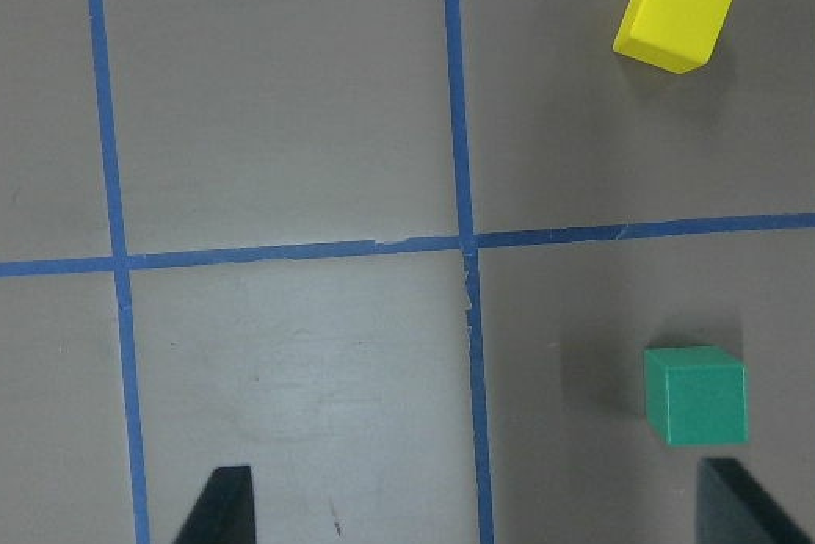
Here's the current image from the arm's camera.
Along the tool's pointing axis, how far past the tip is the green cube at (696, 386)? Looks like 0.270 m.
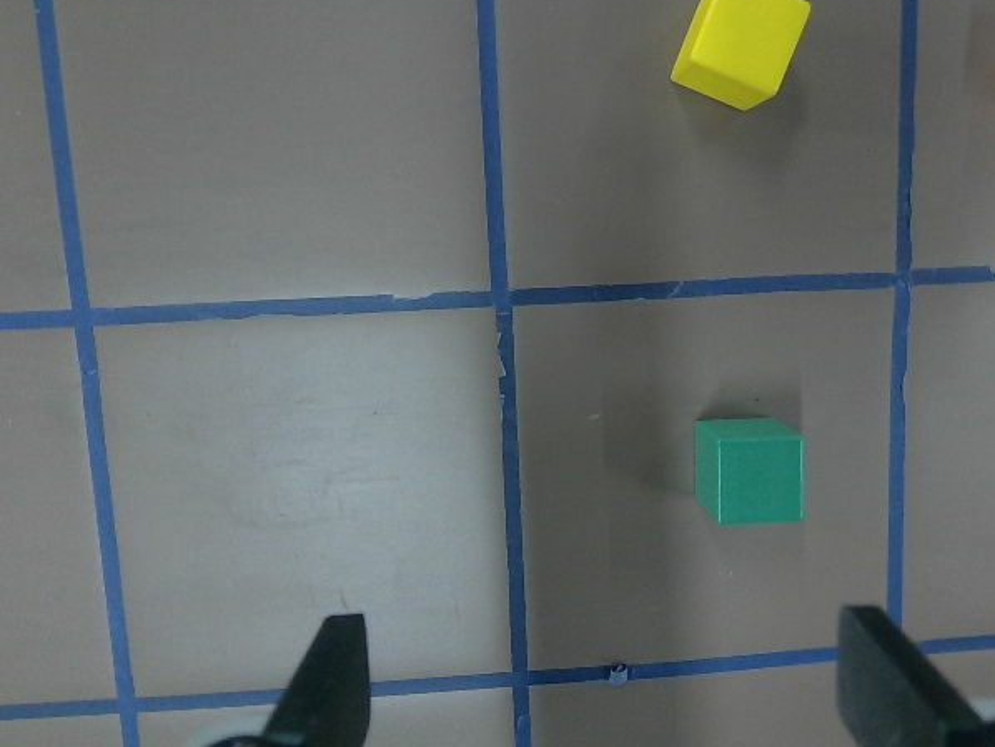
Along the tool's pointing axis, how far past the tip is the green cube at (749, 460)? Looks like 0.257 m.
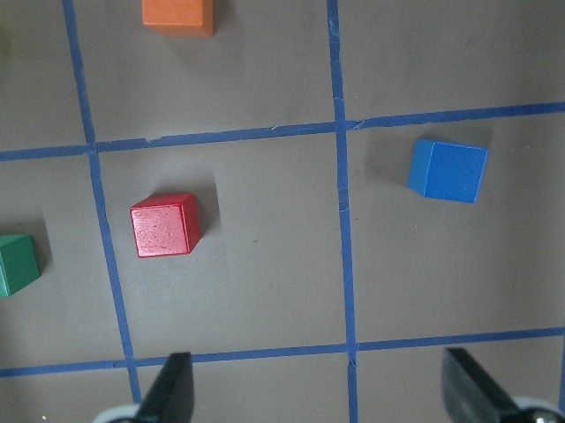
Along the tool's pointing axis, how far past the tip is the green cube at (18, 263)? Looks like 0.238 m.
